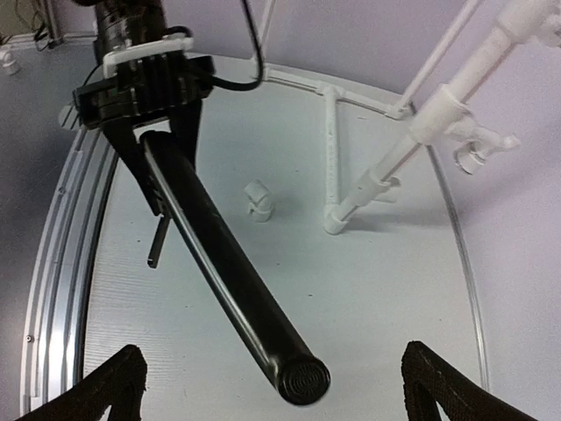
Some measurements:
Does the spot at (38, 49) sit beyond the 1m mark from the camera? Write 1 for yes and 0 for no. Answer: 0
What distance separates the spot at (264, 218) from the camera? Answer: 0.488m.
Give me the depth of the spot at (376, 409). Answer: 0.388m.
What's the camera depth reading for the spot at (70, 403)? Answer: 0.054m.
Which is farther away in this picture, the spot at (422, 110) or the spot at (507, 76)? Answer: The spot at (507, 76).
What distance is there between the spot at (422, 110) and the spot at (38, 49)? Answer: 0.901m.
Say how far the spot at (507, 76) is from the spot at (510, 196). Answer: 0.272m.
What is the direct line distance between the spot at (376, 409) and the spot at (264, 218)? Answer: 0.363m.
